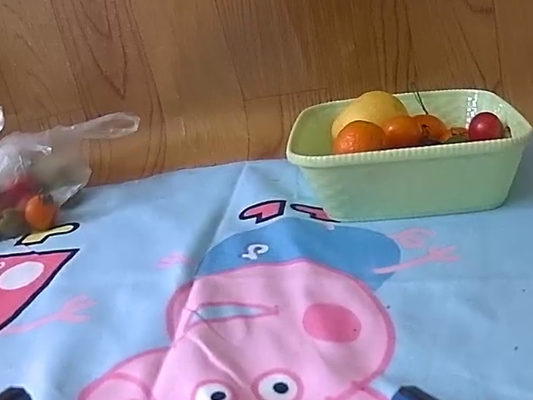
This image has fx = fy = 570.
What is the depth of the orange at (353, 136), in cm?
39.9
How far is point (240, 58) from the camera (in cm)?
54.5
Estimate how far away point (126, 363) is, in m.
0.299
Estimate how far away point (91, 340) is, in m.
0.324
